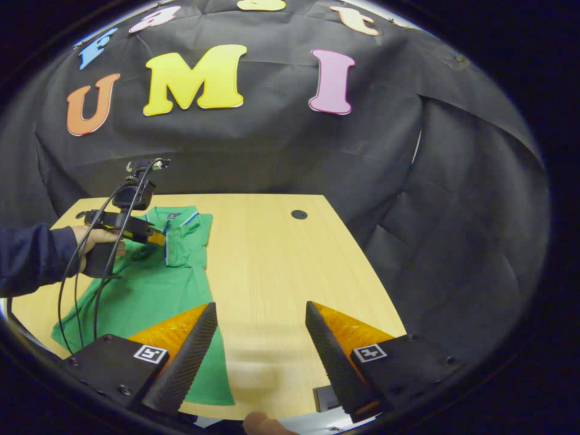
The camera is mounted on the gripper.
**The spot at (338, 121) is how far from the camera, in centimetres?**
about 59.0 centimetres

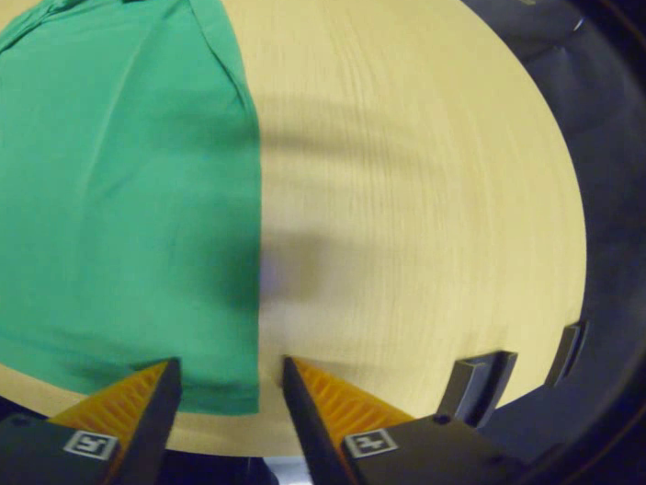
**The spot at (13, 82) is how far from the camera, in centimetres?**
about 9.7 centimetres

